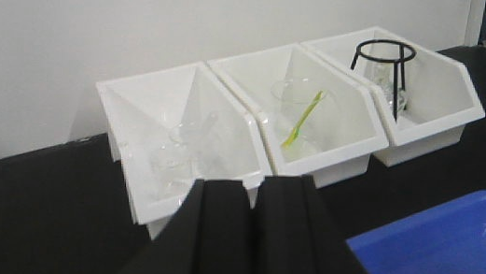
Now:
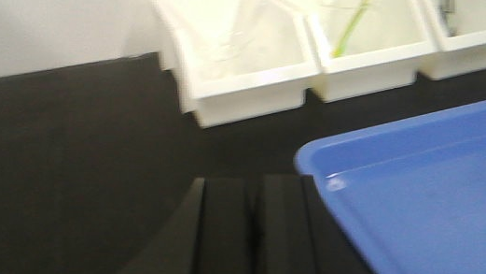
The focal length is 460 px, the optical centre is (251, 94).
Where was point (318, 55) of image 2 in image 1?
[273, 161]
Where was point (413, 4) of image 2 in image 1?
[366, 96]
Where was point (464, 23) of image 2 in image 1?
[414, 101]
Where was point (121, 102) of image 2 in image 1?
[68, 207]
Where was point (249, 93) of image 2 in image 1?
hidden
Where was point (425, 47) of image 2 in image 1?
[377, 142]
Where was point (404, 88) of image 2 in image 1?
[359, 178]
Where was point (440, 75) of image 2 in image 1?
[394, 161]
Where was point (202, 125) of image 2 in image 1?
[152, 238]
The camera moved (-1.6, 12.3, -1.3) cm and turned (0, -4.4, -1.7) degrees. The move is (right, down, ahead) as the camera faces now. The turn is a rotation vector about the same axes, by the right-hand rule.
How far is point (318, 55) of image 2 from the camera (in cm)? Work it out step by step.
In image 1: (273, 161)
Lens distortion: small
Without the rotation = (273, 161) rotated by (0, 4.4, 1.7) degrees = (307, 163)
Shift in y = 163 − 55 = 108 px
Pixels from centre = 163 − 94 = 69 px
Depth = (focal length × move down − pixels from centre × move ahead) ÷ shift = (460 × 12.3 − 69 × (-1.3)) ÷ 108 = (5658 − (-89.7)) ÷ 108 = 5747.7 ÷ 108 = 53.2 cm
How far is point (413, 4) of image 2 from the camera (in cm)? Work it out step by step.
In image 1: (366, 96)
Lens distortion: small
Without the rotation = (366, 96) rotated by (0, 4.4, 1.7) degrees = (404, 100)
Shift in y = 100 − 4 = 96 px
Pixels from centre = 100 − 94 = 6 px
Depth = (focal length × move down − pixels from centre × move ahead) ÷ shift = (460 × 12.3 − 6 × (-1.3)) ÷ 96 = (5658 − (-7.8)) ÷ 96 = 5665.8 ÷ 96 = 59.0 cm
